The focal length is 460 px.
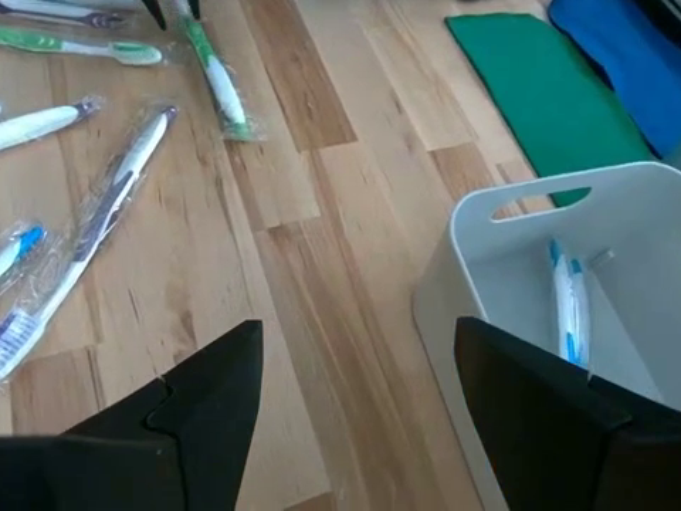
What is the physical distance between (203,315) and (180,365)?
16.8 centimetres

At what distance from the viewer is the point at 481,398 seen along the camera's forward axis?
9.2 cm

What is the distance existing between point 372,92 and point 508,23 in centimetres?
15.7

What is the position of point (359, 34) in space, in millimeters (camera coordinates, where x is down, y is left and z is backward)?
(-173, -15, -357)

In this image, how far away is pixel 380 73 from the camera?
0.342 metres

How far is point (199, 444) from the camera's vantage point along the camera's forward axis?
6.4cm

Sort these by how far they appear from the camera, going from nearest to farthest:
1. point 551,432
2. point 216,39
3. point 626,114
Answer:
point 551,432, point 216,39, point 626,114

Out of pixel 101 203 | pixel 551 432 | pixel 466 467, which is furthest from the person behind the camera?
pixel 101 203

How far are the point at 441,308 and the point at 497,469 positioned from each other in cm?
13.0

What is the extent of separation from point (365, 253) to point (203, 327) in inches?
3.96

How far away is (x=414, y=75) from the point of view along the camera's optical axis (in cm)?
34.6

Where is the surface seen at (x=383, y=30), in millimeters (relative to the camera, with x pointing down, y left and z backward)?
(-179, -34, -364)

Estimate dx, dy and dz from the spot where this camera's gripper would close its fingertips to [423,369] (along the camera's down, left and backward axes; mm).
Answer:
(43, -38, -136)

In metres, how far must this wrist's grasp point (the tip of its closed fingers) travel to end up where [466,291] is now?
0.087

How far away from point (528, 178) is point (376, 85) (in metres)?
0.126

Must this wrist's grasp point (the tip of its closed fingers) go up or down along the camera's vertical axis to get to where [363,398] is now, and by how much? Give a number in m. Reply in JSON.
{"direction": "down", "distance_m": 0.054}

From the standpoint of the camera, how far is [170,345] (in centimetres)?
22.9

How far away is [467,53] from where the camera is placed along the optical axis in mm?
365

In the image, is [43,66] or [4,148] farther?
[43,66]

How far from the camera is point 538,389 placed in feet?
0.241

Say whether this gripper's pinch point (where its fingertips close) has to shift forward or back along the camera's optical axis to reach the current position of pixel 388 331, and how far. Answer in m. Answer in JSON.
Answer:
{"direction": "forward", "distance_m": 0.142}

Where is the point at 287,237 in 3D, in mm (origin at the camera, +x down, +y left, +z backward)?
(-10, 31, -267)

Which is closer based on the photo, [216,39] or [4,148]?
[4,148]

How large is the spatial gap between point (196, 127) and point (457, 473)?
9.87 inches

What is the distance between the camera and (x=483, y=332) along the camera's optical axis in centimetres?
9.5

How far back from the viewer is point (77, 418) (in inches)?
8.15

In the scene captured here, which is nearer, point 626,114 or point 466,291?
point 466,291
